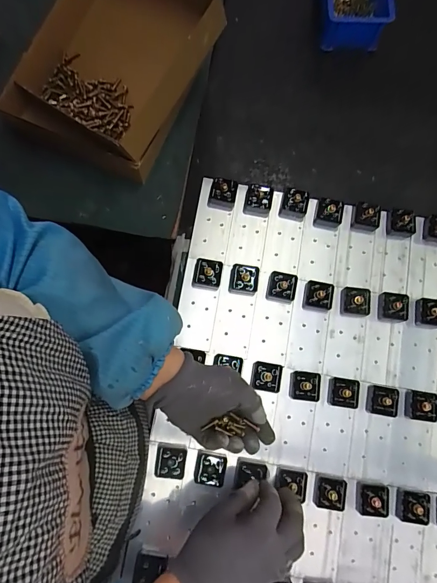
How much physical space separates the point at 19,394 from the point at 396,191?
1.897 feet

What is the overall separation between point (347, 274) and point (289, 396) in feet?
0.609

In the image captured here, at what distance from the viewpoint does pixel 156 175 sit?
53.2cm

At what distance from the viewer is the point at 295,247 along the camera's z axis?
501 millimetres

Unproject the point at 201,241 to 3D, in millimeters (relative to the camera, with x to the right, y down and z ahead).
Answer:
(-23, -67, 493)

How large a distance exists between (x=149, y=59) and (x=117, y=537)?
75.0 cm

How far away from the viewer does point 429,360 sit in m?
0.469

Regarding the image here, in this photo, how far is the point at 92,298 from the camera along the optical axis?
1.015 ft

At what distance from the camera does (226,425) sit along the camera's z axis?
1.280 feet

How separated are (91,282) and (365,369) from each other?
0.358m

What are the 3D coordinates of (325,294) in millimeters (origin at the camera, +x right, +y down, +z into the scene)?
(140, 6, 465)

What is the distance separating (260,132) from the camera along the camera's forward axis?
0.565 metres

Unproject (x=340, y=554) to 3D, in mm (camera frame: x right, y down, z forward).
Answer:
(147, 318, 406)

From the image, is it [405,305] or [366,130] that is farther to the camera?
[366,130]

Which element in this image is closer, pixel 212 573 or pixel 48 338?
pixel 48 338

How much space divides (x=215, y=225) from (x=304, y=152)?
18.5cm

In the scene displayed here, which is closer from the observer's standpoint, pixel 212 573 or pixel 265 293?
pixel 212 573

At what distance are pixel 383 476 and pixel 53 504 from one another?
39.7cm

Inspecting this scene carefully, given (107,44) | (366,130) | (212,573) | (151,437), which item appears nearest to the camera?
(212,573)

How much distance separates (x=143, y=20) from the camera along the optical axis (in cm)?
60.1

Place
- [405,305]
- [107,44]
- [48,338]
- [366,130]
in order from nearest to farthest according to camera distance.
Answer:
[48,338], [405,305], [366,130], [107,44]

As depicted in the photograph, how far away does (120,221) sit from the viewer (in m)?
0.520

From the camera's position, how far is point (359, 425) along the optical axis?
44.4cm
